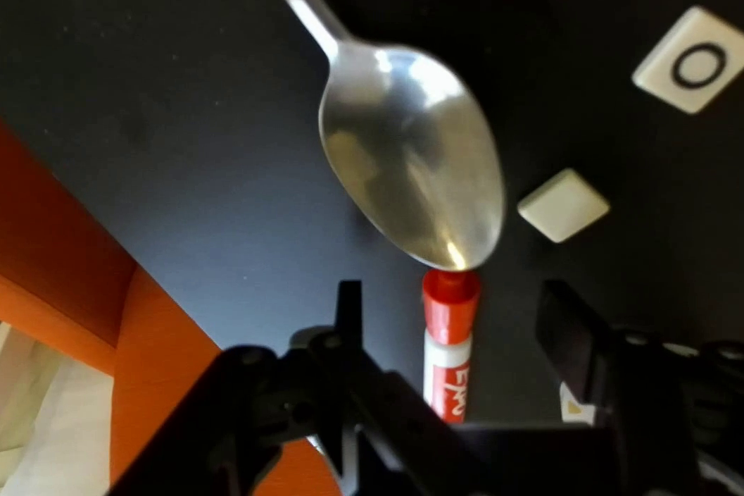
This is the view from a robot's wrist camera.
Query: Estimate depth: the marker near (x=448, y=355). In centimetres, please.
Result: 18.4 cm from the camera.
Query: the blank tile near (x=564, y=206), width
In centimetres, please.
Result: Probably around 1.9 cm.
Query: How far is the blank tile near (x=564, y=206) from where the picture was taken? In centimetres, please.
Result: Roughly 14.9 cm.
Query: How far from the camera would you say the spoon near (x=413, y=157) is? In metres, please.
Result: The depth is 0.132 m.
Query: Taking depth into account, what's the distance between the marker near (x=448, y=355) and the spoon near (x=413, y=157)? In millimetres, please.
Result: Close to 82 mm.
